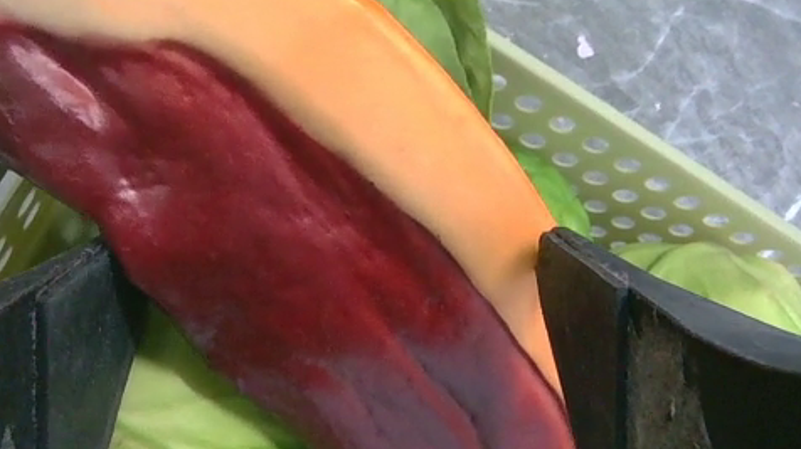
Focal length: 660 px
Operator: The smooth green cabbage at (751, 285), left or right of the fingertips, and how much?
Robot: 12.6 cm right
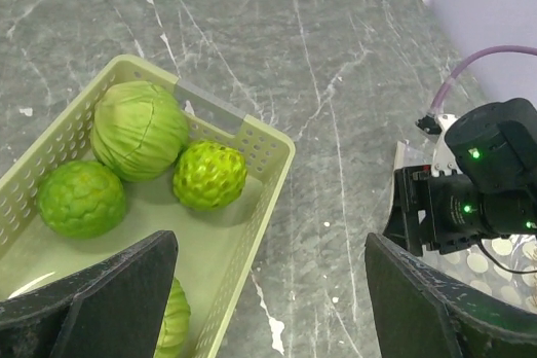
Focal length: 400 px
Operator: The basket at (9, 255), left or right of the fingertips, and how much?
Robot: 25.2 cm left
